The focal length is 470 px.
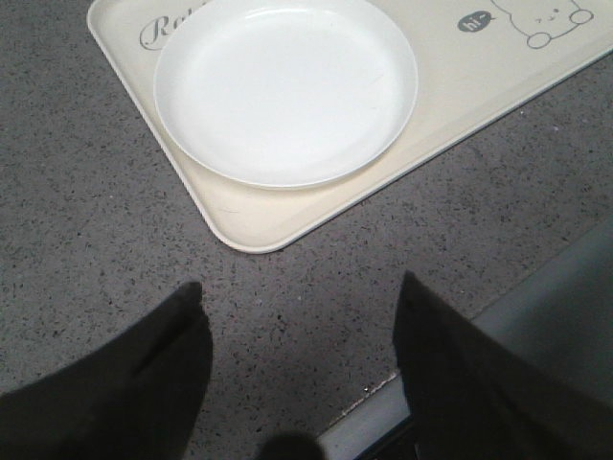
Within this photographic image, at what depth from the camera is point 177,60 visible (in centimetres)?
34.7

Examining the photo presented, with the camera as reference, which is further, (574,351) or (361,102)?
(361,102)

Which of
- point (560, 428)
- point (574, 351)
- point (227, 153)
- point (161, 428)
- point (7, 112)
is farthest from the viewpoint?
point (7, 112)

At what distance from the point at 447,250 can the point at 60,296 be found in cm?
23.6

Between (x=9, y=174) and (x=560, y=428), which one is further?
(x=9, y=174)

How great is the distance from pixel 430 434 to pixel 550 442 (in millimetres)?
40

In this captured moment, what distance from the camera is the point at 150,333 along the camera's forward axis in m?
0.088

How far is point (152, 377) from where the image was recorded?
8.2 centimetres

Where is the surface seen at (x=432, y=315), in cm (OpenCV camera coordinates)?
(2.6, 2.2, 9.7)

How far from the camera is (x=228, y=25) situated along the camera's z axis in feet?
1.215

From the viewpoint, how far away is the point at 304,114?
1.101ft

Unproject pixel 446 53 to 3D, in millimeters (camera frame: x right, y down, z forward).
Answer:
(107, -119, 362)

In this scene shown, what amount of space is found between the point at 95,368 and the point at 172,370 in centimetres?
1.7

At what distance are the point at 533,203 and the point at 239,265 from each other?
0.631ft

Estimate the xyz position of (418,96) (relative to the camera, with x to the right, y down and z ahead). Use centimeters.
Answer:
(8.1, -8.2, 34.5)

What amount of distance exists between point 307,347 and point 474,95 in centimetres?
21.6

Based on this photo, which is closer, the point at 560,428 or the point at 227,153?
the point at 560,428

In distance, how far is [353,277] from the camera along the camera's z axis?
0.934 feet

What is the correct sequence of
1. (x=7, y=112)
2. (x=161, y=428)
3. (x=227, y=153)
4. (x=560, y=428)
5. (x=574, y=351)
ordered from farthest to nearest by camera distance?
(x=7, y=112), (x=227, y=153), (x=574, y=351), (x=161, y=428), (x=560, y=428)

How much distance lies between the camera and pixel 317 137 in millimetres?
326

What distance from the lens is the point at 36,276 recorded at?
0.949 ft

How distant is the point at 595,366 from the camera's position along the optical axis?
0.257 metres

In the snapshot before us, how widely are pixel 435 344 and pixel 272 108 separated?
268 mm
